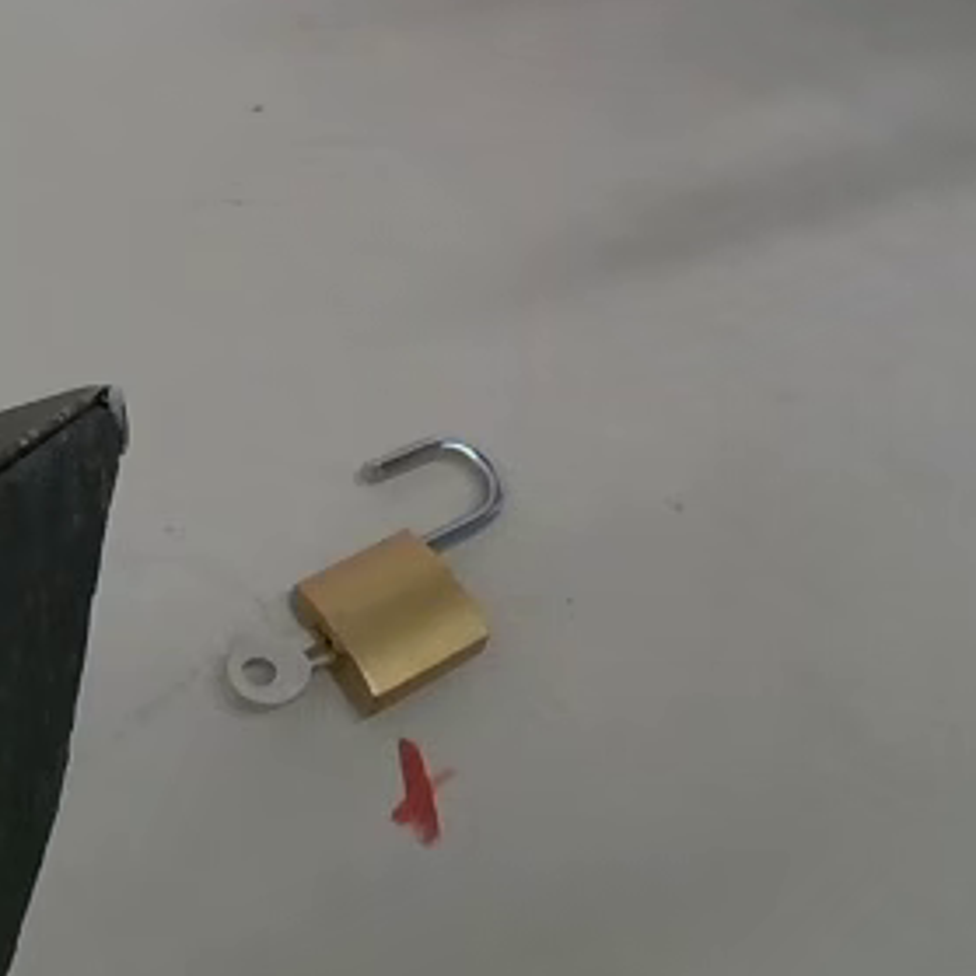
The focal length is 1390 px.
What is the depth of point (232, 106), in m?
0.28
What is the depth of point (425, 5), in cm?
32.0
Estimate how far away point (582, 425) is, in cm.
25.9
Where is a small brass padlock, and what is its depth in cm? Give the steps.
Position in the image: (390, 617)
Endpoints: (341, 560), (473, 652)
Apparent span = sqrt((473 - 341)^2 + (652 - 560)^2) = 161 px
True span ≈ 2.5 cm
Depth = focal length * true span / apparent span = 1390 * 2.5 / 161 = 21.6 cm
